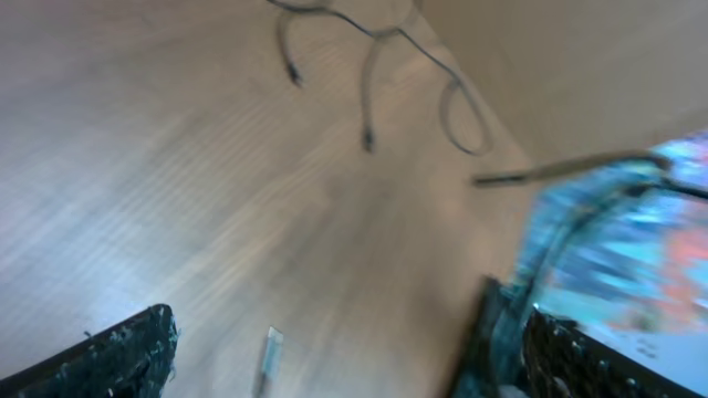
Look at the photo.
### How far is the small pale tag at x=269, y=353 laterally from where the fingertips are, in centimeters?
9.0 centimeters to the left

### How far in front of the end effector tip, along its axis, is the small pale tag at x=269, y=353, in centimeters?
19.8 centimeters

